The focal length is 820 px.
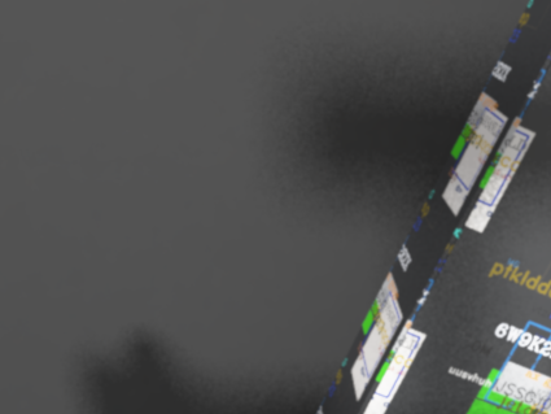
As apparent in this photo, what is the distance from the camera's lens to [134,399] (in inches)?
9.01

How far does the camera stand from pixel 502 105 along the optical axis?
18.6cm

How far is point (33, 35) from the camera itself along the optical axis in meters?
0.20

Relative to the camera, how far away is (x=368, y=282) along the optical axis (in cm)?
21.9

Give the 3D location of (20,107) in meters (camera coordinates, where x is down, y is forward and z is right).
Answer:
(-0.024, 0.203, -0.061)

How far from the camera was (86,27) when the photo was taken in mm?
197

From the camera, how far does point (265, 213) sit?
21.2 cm

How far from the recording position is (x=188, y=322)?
0.727ft

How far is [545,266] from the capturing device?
185mm

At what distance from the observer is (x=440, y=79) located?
20.2cm
